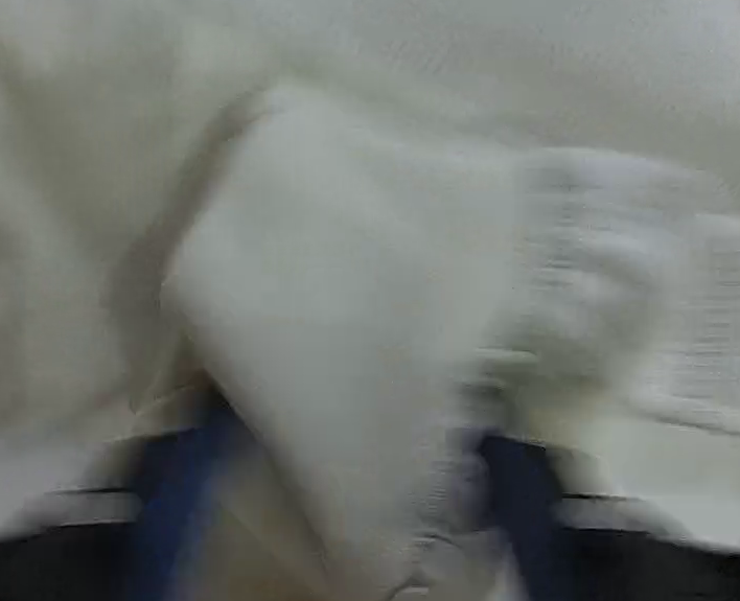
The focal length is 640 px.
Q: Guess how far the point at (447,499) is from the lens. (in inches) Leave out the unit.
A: 4.3
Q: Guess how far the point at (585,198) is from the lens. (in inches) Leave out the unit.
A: 5.3
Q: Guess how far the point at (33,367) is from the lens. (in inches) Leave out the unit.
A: 4.8
